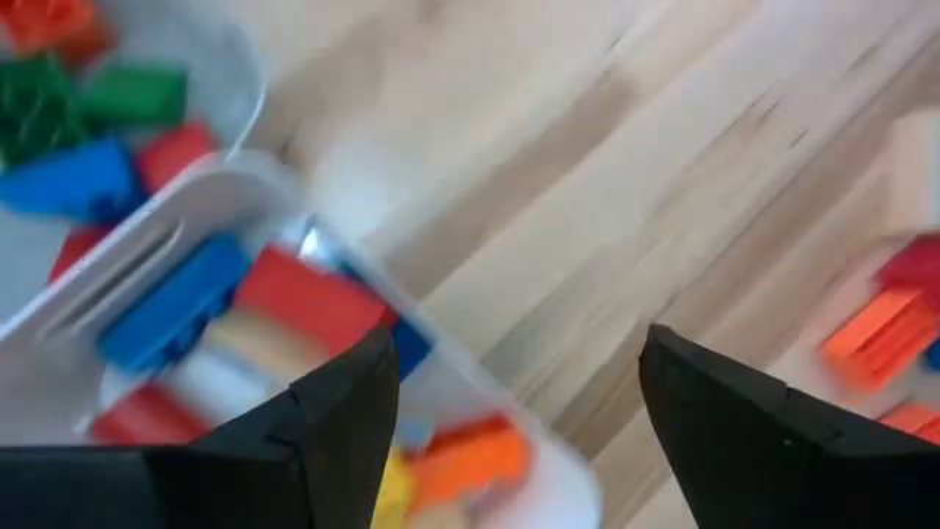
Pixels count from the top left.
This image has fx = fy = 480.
the green block at x=135, y=96 lateral side vs the fingertips:
left
the yellow block at x=397, y=492 lateral side vs the fingertips:
left
the blue block at x=152, y=337 lateral side vs the fingertips:
left
the red block at x=320, y=303 lateral side vs the fingertips:
left
forward end effector travel left to the blue block at x=152, y=337:
3 inches
